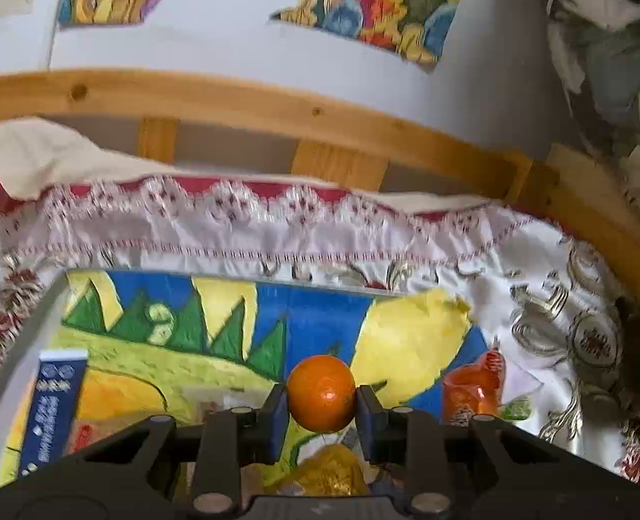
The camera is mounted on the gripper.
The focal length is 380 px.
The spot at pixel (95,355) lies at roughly 24 cm from the camera.
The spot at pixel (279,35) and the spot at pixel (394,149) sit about 21 cm from each other.
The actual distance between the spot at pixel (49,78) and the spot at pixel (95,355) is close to 34 cm.
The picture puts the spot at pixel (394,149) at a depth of 46 cm.
